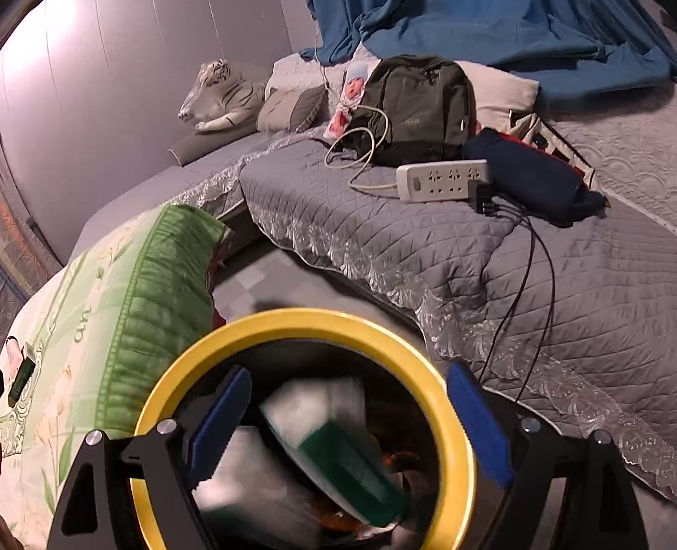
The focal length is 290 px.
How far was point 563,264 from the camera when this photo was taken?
13.98 inches

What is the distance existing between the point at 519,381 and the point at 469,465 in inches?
16.68

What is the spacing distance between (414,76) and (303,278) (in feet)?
2.765

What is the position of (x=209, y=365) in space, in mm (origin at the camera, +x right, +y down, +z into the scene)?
(-120, 82, 235)

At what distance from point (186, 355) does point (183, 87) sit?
6.610ft

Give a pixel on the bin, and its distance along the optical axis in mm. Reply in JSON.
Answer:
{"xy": [302, 322], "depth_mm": 242}

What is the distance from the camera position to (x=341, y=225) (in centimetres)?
64.6

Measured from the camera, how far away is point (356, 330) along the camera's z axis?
0.736 ft

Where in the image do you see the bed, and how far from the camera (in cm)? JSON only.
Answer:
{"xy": [580, 302], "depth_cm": 31.2}

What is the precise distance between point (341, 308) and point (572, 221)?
0.750 m

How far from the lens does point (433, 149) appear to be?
0.663m

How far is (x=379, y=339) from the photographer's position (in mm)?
213

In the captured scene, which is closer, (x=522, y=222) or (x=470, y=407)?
(x=470, y=407)

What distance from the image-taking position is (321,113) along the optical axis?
1.309 metres

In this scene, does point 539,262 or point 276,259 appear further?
point 276,259

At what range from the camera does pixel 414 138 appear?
0.686 metres

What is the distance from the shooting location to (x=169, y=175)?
53.37 inches

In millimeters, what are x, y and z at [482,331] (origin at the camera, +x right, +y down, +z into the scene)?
(269, 103, 476)

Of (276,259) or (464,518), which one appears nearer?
(464,518)
